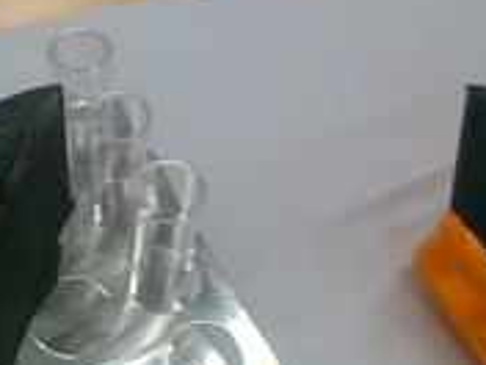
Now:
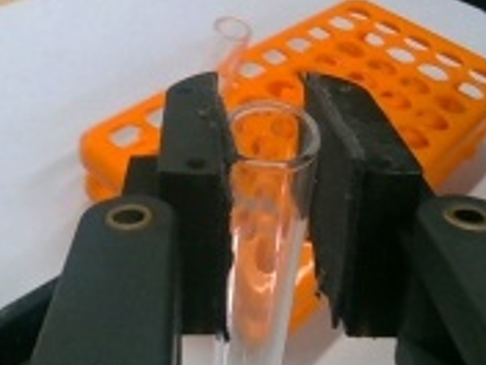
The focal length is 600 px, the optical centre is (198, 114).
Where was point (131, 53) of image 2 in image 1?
[435, 68]
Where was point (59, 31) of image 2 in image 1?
[349, 19]
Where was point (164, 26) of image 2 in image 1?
[471, 38]
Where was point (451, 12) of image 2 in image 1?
out of view
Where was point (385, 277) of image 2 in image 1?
on the gripper
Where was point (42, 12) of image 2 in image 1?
out of view
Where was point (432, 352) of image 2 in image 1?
on the gripper
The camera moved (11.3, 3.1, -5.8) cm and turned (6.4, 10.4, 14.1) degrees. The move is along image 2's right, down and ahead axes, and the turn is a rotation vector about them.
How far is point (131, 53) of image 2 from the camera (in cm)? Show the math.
In image 1: (435, 68)
Lens distortion: small
Corrected for the turn = (435, 68) rotated by (-6.4, -10.4, -14.1) degrees = (307, 95)
Shift in x = 307 − 131 = 176 px
Pixels from centre = 307 − 198 = 109 px
Depth = (focal length × move right − pixels from centre × move ahead) ÷ shift = (600 × 11.3 − 109 × (-5.8)) ÷ 176 = (6780 − (-632.2)) ÷ 176 = 7412.2 ÷ 176 = 42.1 cm
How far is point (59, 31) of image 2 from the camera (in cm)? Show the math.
In image 1: (349, 19)
Lens distortion: small
Corrected for the turn = (349, 19) rotated by (-6.4, -10.4, -14.1) degrees = (218, 68)
Shift in x = 218 − 59 = 159 px
Pixels from centre = 218 − 198 = 20 px
Depth = (focal length × move right − pixels from centre × move ahead) ÷ shift = (600 × 11.3 − 20 × (-5.8)) ÷ 159 = (6780 − (-116)) ÷ 159 = 6896 ÷ 159 = 43.4 cm
